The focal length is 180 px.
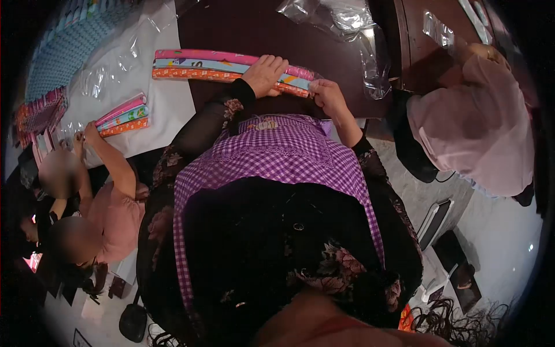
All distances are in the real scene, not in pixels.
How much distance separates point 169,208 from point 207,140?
14.1 cm

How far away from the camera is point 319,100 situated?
0.421 m

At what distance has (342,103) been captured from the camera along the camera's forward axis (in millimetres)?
383

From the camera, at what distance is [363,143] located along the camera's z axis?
0.391 metres

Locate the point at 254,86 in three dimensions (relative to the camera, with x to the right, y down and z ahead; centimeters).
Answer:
(-5.1, -20.0, 36.8)

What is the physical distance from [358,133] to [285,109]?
2.090 meters

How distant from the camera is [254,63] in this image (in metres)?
0.378

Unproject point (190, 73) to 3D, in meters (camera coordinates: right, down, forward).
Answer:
(-0.235, -0.270, 0.381)

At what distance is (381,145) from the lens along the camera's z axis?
133.1 centimetres

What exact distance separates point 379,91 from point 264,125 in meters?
0.372

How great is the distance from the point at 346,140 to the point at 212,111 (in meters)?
0.304

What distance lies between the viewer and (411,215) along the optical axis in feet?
6.028

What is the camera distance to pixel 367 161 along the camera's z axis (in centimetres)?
36.5

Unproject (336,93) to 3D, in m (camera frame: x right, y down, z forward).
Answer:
(0.142, -0.194, 0.381)

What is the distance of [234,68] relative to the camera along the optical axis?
385 millimetres

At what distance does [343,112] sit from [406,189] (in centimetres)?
179.1

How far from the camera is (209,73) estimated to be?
0.385m
